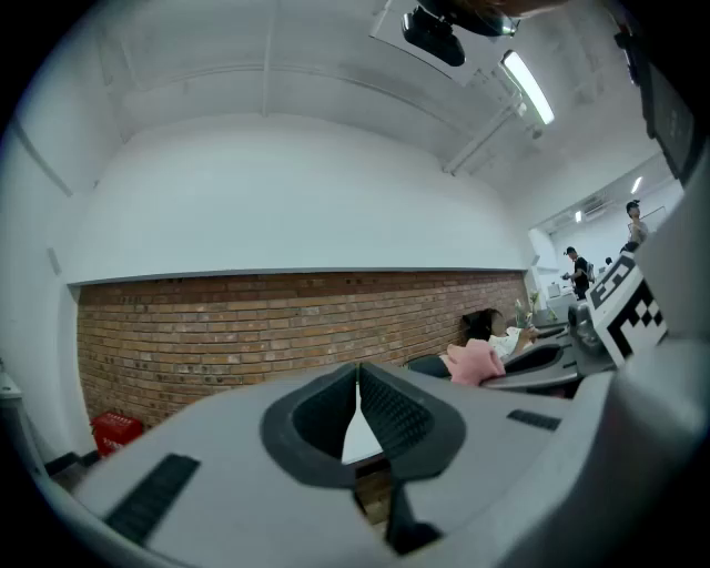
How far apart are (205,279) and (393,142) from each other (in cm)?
219.2

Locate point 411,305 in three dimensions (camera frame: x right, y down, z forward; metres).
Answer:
(0.409, 0.176, 1.206)

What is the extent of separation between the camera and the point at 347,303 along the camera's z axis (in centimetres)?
104.9

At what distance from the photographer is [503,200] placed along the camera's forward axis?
2.47 meters

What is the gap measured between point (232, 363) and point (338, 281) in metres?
0.80

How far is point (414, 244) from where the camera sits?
3.922 feet

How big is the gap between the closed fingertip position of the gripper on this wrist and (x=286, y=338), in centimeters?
90.0

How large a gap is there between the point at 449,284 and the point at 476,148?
6.035 feet

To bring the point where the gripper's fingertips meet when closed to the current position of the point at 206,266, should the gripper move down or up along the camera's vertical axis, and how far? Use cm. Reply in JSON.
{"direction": "up", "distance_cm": 13.3}

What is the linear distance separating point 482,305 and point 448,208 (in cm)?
109.3

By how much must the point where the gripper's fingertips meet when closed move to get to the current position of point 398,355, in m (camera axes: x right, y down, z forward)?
(0.281, 0.448, 0.955)

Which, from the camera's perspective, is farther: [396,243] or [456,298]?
[456,298]

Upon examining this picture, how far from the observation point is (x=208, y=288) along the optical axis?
781mm

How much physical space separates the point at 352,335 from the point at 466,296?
3.978ft

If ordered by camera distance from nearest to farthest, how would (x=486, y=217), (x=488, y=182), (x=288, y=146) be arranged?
(x=288, y=146) → (x=486, y=217) → (x=488, y=182)

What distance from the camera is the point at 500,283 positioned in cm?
180.1

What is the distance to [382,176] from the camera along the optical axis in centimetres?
129.4

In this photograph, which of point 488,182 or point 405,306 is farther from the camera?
point 488,182

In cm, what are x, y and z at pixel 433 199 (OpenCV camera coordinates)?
(75.9, -82.5, 146.4)

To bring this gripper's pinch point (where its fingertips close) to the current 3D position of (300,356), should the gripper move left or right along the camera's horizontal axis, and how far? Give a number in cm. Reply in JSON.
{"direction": "left", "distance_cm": 32.6}

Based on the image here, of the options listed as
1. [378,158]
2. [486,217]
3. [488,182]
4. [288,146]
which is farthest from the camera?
[488,182]

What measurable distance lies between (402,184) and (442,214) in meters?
0.48

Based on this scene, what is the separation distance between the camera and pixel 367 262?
1.02m

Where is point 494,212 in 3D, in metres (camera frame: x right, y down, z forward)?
(2.137, -1.086, 2.038)

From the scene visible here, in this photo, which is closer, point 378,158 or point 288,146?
point 288,146

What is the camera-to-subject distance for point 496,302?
5.415 feet

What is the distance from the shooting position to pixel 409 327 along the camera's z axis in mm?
1151
